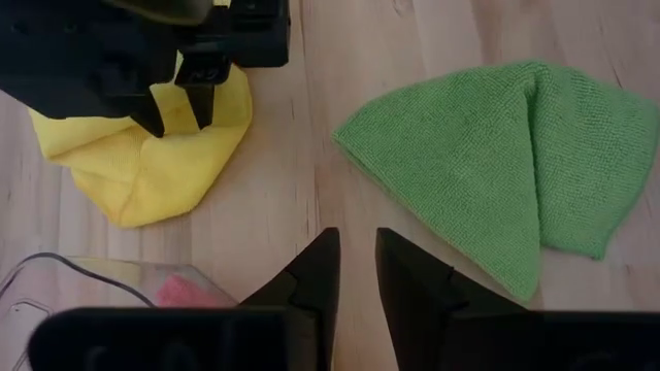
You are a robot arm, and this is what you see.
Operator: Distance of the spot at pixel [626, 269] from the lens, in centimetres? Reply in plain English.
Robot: Seen from the camera, the spot at pixel [626, 269] lies at a depth of 20.1 cm.
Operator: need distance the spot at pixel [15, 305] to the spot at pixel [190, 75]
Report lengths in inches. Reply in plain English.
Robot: The vector from the spot at pixel [15, 305] to the spot at pixel [190, 75] has a length of 11.4 in.
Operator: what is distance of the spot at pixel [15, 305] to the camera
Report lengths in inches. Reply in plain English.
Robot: The z-distance from the camera to the spot at pixel [15, 305] is 12.0 in.
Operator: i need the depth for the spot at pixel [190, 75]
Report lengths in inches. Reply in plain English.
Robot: The camera is separated from the spot at pixel [190, 75] by 7.9 in.
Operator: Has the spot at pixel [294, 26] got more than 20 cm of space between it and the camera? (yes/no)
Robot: Yes
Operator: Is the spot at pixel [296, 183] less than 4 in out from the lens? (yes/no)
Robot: No
